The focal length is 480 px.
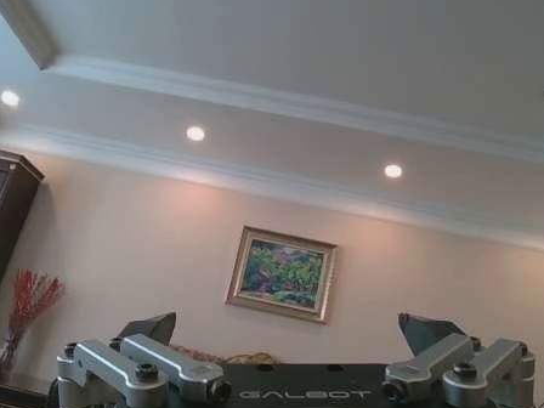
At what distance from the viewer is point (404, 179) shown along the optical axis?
3.682 meters

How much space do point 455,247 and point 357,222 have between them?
82.3cm

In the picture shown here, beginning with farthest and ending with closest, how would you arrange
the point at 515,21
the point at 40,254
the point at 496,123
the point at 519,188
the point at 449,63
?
the point at 40,254 > the point at 519,188 > the point at 496,123 > the point at 449,63 > the point at 515,21

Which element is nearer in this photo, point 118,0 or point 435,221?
point 118,0

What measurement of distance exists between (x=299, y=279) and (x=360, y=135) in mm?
1255

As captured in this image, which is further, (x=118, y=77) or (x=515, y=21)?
(x=118, y=77)

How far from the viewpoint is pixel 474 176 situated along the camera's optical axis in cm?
342.1

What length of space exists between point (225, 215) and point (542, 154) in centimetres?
234.5

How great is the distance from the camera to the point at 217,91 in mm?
3199

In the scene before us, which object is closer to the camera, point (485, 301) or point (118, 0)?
point (118, 0)

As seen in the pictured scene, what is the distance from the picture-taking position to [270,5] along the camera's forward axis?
8.068 ft

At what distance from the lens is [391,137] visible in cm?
317.0

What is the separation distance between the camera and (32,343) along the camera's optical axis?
3.552 meters

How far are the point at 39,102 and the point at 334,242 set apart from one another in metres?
2.614

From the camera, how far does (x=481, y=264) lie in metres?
3.853

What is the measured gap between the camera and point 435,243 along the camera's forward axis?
3906 mm

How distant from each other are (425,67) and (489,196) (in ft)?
4.790

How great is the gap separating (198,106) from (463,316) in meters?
2.524

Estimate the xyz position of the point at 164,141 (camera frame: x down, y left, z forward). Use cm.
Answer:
(-51.8, 89.5, 394.8)

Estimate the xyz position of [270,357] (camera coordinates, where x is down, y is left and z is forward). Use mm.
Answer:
(1074, 15, 3295)

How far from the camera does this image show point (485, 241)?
12.874 ft

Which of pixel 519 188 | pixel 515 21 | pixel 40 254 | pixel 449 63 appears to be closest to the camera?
pixel 515 21

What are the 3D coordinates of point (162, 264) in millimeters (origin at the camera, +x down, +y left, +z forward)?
(485, 884, 3798)
